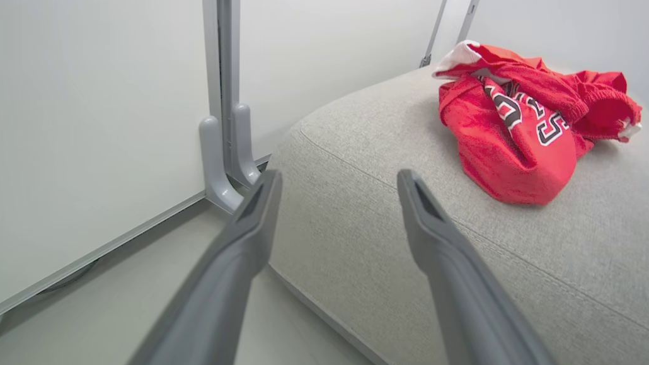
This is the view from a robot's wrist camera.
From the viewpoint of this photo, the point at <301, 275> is 44.1 centimeters away.
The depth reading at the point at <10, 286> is 43.9 centimeters.
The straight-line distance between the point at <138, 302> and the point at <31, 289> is 14.4 centimeters.
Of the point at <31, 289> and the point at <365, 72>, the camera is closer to the point at <31, 289>.
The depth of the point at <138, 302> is 54.8 centimeters.
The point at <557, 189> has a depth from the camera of 26.5 centimeters.
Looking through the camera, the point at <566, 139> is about 29.0 centimeters away.
